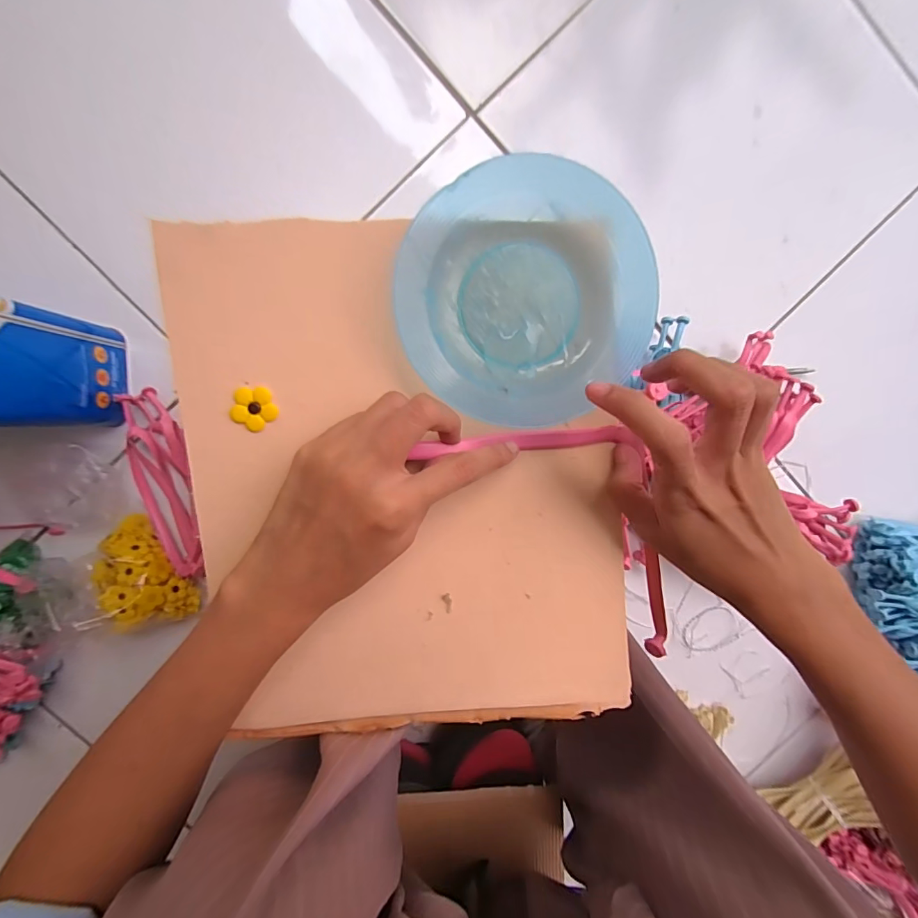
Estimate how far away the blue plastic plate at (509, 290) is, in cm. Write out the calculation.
Edge pixels: (525, 152), (525, 428)
Real span ≈ 14.5 cm
Span in pixels = 428 − 152 = 276 px
Focal length ≈ 430 px
Distance = focal length × real span ÷ span in pixels = 430 × 14.5 ÷ 276 = 22.6 cm
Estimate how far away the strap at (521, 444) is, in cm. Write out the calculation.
Edge pixels: (411, 450), (665, 654)
Real span ≈ 19.2 cm
Span in pixels = √((665 − 411)² + (654 − 450)²) = 326 px
Distance = focal length × real span ÷ span in pixels = 430 × 19.2 ÷ 326 = 25.3 cm
